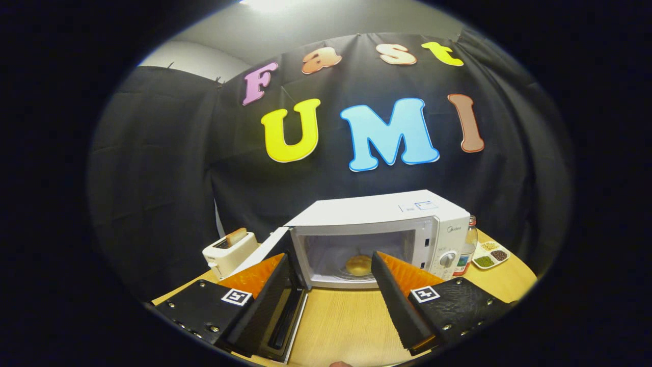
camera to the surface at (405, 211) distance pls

32.3 centimeters

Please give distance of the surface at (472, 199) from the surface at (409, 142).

37.9 centimeters

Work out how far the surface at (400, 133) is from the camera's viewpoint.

54.9 centimeters

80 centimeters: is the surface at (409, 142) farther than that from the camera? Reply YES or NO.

NO

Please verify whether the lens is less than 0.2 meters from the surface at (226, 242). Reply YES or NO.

NO

